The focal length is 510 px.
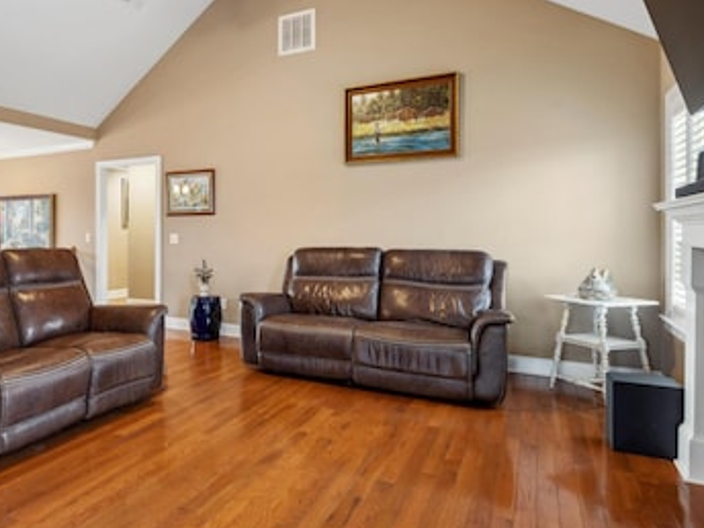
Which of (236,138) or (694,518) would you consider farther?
(236,138)

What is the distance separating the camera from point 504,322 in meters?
3.69

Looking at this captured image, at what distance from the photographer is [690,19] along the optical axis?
2.42 m

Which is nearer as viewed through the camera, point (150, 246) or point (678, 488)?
point (678, 488)

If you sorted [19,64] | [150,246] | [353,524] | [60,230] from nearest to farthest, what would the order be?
[353,524], [19,64], [60,230], [150,246]

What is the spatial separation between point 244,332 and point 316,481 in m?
2.04

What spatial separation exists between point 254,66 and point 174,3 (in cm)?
115

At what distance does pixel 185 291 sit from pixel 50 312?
2705 mm

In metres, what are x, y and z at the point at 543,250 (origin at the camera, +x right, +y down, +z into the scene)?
(1.47, -0.13, 4.64)

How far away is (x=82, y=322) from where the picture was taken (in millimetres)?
3328

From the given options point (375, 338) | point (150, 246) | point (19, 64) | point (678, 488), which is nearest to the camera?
point (678, 488)

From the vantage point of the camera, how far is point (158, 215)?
584 cm

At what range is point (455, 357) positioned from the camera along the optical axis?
370 cm

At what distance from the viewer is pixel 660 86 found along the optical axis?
4.29 meters

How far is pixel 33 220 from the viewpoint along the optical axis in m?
6.68

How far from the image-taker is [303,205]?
528 cm

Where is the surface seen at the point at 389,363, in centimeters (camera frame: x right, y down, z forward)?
(22, 69, 382)

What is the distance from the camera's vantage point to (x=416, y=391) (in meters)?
3.81

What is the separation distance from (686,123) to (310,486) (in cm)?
326

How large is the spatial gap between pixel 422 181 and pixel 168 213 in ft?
9.62

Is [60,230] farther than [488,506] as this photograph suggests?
Yes

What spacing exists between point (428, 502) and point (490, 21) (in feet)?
12.8

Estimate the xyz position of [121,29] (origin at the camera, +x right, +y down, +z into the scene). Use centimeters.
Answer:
(-250, -256, 504)
